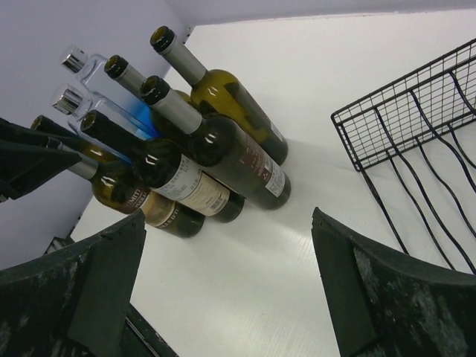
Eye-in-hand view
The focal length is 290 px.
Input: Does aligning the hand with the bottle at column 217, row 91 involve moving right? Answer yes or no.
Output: no
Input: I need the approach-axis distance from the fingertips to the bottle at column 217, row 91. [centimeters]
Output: 24.6
